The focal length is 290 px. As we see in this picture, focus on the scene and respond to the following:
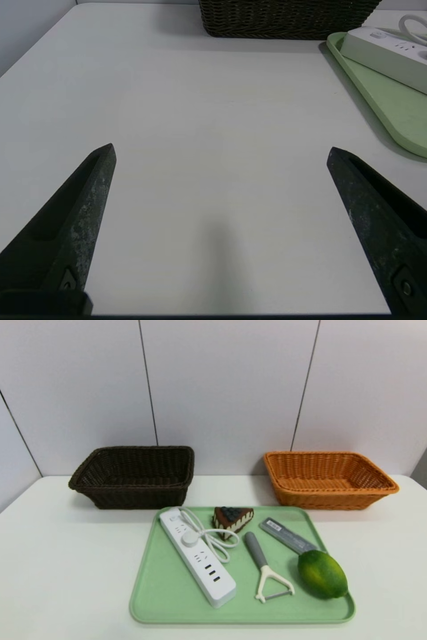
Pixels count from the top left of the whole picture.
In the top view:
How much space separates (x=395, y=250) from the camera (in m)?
0.080

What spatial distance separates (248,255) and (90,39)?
39.2 centimetres

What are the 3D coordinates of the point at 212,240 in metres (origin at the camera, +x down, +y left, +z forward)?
(0.054, 0.001, 0.191)

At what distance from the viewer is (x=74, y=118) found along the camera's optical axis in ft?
0.917

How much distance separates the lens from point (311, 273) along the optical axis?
17.9cm

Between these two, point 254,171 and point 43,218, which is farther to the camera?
point 254,171

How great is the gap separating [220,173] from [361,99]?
198mm

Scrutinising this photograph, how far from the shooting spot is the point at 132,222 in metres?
0.198

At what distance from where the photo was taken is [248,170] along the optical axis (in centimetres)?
23.8

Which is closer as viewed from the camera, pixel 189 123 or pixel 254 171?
pixel 254 171

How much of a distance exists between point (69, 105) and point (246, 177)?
0.664 ft

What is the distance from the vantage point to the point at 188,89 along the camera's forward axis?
325 millimetres

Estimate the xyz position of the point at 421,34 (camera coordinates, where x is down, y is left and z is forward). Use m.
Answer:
(-0.185, -0.305, 0.434)

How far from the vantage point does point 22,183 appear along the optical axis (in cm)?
21.8

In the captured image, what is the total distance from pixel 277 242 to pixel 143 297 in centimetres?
9.1

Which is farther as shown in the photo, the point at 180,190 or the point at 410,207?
the point at 180,190

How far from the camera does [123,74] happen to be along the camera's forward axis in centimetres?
34.4
